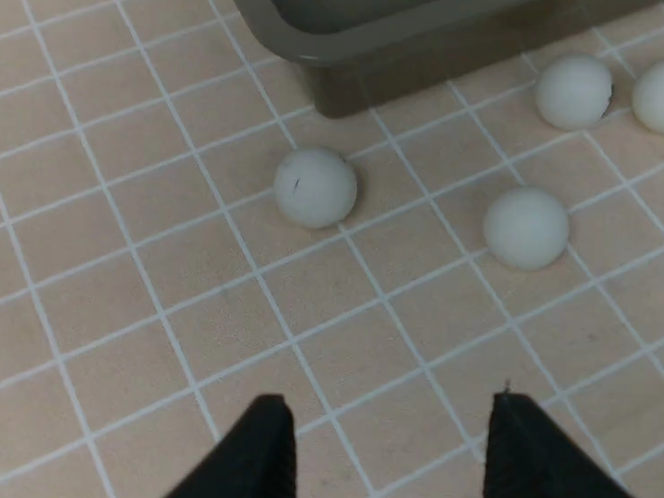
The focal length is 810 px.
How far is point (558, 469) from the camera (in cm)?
9.2
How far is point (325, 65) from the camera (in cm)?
34.1
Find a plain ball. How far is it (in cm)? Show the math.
Pixel: (574, 86)
Edge pixels: (535, 92), (612, 92)
Size in the image = 612 - 535 = 77 px
Physical size ≈ 3.8 cm
Depth = focal length × physical size / size in the image = 810 × 3.8 / 77 = 40.0 cm
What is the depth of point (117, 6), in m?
0.465
